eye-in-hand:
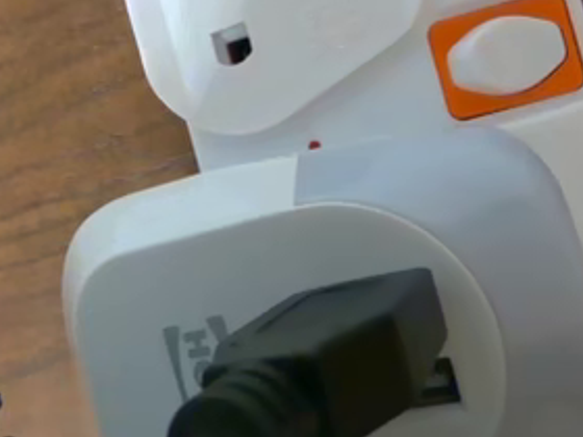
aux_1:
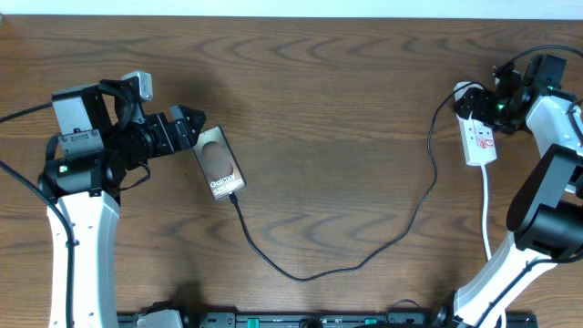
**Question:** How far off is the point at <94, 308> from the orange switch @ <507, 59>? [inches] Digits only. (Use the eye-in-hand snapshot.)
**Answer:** 2.7

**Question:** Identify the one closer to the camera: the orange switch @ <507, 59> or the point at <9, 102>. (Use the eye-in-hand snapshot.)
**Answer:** orange switch @ <507, 59>

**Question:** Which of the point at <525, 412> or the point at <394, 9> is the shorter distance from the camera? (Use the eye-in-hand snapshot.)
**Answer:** point at <525, 412>

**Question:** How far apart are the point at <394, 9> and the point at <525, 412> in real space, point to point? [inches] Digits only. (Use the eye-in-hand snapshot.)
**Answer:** 2.3

